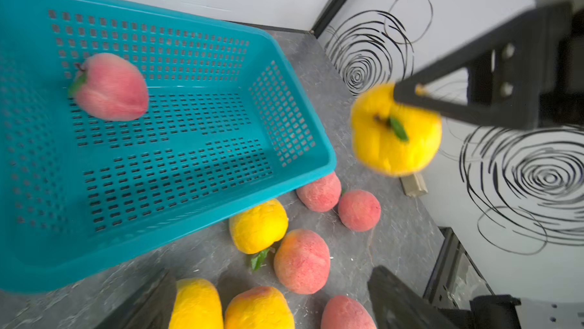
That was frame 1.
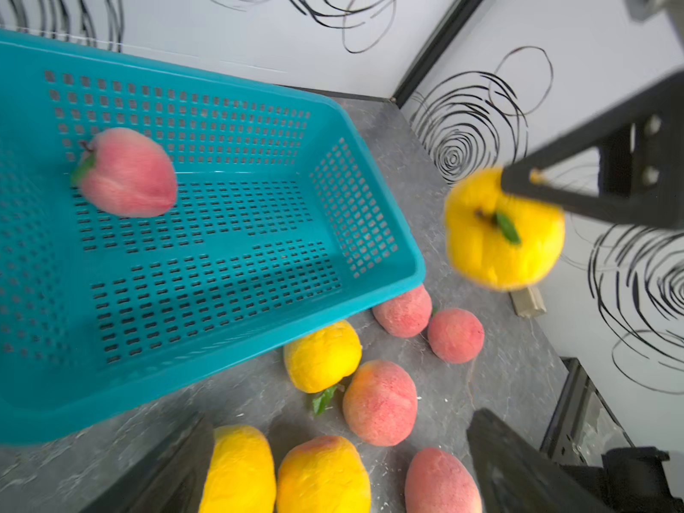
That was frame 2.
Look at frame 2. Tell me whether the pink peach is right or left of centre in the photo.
left

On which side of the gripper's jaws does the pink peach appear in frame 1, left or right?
left

